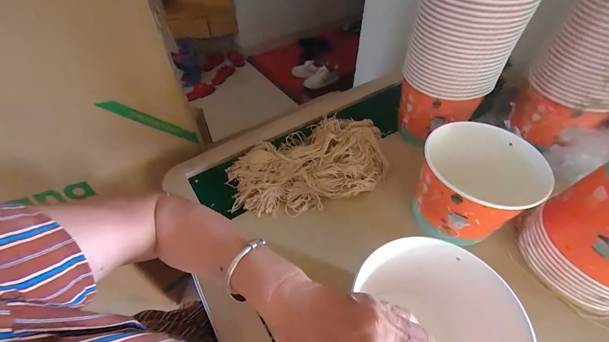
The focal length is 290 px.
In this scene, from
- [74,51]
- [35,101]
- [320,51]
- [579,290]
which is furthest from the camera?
[320,51]

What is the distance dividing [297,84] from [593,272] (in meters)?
2.013

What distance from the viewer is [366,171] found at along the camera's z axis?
53.3cm

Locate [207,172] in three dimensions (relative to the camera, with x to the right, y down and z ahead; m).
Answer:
(-0.196, 0.003, 0.580)

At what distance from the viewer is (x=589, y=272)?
367mm

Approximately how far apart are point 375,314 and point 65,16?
1.740 feet

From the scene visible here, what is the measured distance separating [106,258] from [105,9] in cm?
33.7

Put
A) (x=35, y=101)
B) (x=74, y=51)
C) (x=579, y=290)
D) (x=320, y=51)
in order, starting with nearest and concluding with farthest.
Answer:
(x=579, y=290) → (x=74, y=51) → (x=35, y=101) → (x=320, y=51)

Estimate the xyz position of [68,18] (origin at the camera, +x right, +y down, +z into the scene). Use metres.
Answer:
(-0.327, -0.212, 0.397)

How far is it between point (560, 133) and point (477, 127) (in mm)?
254

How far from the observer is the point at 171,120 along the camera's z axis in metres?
0.594

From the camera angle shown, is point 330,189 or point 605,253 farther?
point 330,189

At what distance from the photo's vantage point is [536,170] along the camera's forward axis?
1.399ft

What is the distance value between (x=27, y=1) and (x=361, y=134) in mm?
529

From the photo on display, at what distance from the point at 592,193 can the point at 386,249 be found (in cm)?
27.7

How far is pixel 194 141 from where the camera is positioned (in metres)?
0.662

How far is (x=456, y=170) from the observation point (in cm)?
45.6

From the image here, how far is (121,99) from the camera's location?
0.535 metres

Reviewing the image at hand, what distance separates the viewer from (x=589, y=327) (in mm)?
389

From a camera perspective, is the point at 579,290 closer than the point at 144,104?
Yes

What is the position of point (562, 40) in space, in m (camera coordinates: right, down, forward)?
(0.436, -0.220, 0.483)

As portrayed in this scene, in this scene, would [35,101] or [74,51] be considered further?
[35,101]

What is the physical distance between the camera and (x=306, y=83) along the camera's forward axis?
2.115 metres
